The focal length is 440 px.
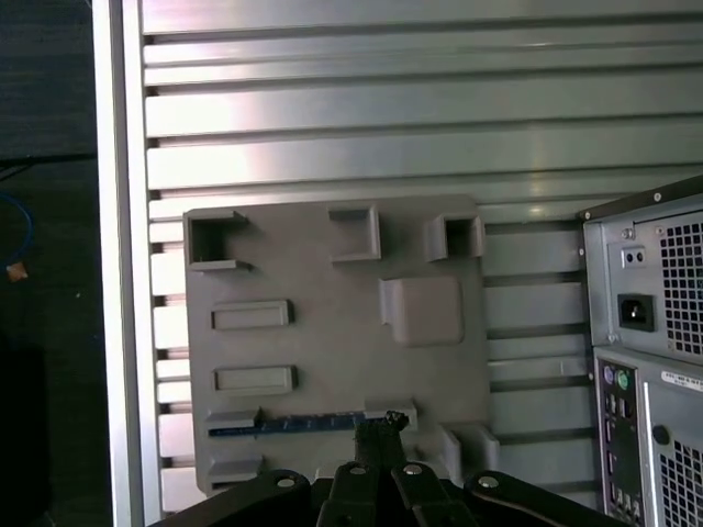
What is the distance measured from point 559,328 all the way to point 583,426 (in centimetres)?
7.5

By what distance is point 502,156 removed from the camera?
1.080ft

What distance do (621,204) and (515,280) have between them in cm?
8.8

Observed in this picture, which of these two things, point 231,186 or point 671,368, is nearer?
point 671,368

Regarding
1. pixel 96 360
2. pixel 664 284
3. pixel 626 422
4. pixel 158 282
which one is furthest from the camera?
pixel 96 360

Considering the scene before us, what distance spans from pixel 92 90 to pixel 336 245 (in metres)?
1.171

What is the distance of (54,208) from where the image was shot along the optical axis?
1131mm

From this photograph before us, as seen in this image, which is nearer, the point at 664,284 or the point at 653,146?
the point at 664,284

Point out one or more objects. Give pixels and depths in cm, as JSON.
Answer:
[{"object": "grey fixture plate", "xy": [330, 329], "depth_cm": 31.6}]

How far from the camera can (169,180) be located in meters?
0.324

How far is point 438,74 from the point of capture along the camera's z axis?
0.330 m

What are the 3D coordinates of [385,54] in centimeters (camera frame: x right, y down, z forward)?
(2.7, -16.4, 32.9)

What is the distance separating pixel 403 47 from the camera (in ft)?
1.082

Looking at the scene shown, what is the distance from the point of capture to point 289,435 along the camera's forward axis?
314 mm

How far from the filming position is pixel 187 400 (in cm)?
31.9

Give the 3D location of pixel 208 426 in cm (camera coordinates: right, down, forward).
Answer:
(-9.5, 10.5, 28.9)

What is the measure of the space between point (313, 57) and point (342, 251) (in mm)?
150

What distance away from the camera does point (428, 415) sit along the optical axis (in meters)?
0.317
